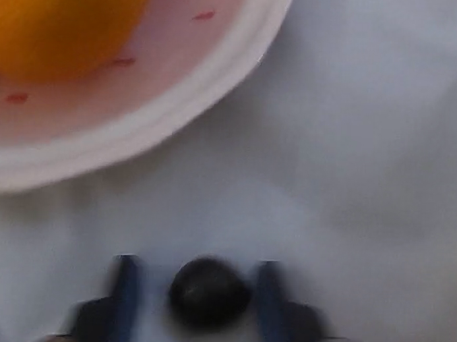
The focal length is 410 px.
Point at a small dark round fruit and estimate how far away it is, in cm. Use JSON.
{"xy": [208, 301], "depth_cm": 11.2}
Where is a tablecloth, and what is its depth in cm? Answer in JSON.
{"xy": [425, 155], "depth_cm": 13.3}
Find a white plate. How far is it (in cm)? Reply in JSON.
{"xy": [260, 23], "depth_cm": 12.1}
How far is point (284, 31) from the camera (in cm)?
13.9
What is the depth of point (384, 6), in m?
0.145
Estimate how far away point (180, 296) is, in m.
0.113
